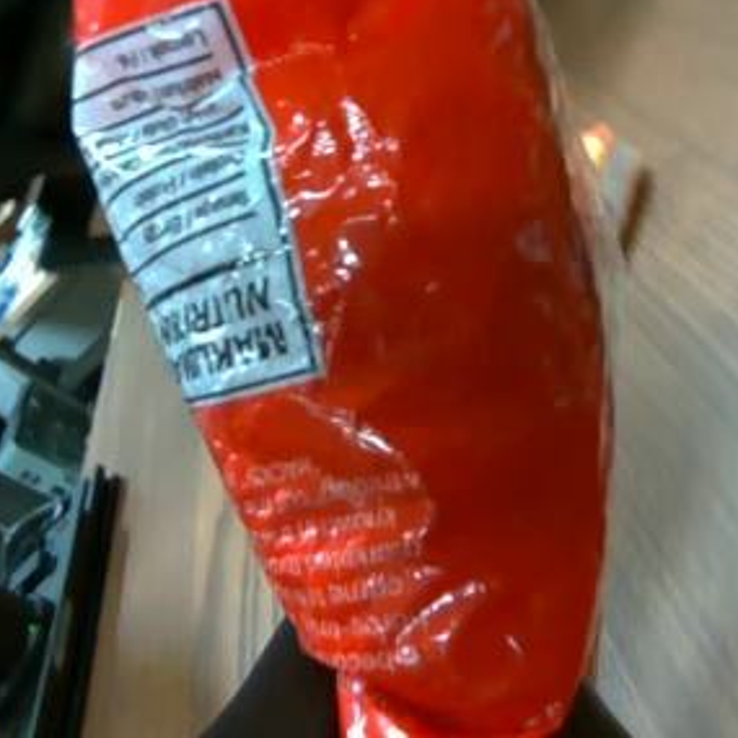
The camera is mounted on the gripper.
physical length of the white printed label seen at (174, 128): 28 mm
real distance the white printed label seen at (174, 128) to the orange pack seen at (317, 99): 11 mm
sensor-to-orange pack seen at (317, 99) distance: 60 mm
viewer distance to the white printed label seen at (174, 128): 62 mm
